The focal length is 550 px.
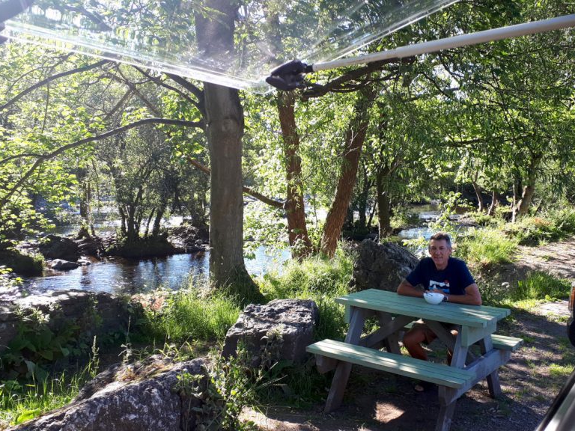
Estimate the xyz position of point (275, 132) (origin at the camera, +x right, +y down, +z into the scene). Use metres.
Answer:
(-0.27, -1.96, 13.08)

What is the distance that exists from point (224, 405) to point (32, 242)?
18293 millimetres

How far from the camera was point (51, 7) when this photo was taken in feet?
4.28

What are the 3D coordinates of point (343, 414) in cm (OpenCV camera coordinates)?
(46, 164, 450)

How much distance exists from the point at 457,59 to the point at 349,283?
12.5ft

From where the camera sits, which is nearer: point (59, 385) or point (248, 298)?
point (59, 385)

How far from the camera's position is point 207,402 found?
12.0ft

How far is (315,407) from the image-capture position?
15.3ft

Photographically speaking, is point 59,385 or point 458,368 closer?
point 458,368

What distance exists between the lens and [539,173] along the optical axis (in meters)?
9.66

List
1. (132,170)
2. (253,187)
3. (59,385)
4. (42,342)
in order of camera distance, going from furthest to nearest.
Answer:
1. (132,170)
2. (253,187)
3. (42,342)
4. (59,385)

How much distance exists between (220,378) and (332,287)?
443cm

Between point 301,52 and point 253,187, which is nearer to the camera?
point 301,52

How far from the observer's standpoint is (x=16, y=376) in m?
5.55

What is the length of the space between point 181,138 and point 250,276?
4782mm

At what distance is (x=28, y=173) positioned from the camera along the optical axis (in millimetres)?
8766

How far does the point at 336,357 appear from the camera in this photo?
14.6 feet

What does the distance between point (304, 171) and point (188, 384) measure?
8.65 m

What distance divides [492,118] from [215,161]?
14.8ft

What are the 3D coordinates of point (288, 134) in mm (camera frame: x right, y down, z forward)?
(29, -1709, 11589)

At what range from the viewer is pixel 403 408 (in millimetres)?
4568

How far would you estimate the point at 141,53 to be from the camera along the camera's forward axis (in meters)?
1.86

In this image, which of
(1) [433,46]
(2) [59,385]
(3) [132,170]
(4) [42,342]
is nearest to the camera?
(1) [433,46]
